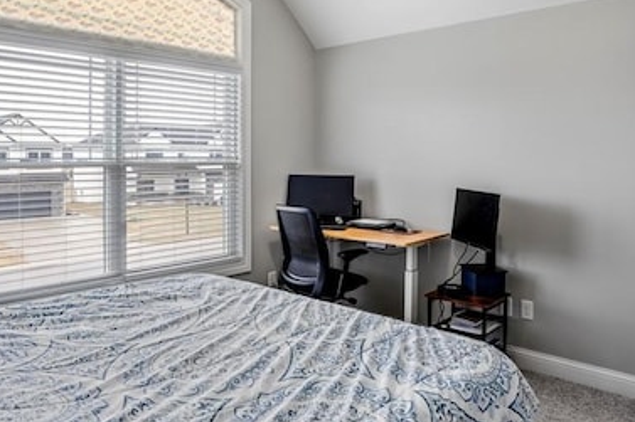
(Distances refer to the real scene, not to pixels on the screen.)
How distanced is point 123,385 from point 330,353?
0.61m

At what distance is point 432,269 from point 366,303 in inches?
26.7

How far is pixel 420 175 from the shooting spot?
3663mm

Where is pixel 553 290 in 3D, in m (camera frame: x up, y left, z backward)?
(-0.46, -1.41, -3.15)

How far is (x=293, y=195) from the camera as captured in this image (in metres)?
3.89

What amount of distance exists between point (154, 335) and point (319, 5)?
2881 mm

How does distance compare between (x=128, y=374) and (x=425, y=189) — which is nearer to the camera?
(x=128, y=374)

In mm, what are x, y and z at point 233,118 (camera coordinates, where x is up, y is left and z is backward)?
(684, 618, -3637)

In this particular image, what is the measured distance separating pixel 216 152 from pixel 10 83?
1.37m

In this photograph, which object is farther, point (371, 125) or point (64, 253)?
point (371, 125)

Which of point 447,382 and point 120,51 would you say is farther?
point 120,51

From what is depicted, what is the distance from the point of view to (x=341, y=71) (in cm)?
403

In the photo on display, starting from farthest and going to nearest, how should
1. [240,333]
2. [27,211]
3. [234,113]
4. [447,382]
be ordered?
[234,113] → [27,211] → [240,333] → [447,382]

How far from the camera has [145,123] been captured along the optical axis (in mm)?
3145

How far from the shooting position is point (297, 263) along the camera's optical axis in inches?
130

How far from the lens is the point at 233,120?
143 inches

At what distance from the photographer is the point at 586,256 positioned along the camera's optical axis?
2997 millimetres

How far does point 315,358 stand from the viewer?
159cm

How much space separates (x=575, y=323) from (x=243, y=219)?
7.30 feet

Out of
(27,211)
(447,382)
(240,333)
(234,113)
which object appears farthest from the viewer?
(234,113)

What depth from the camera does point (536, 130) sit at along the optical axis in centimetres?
310

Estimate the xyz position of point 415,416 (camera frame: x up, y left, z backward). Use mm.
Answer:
(-474, -226, -1242)

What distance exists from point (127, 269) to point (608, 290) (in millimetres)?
2818
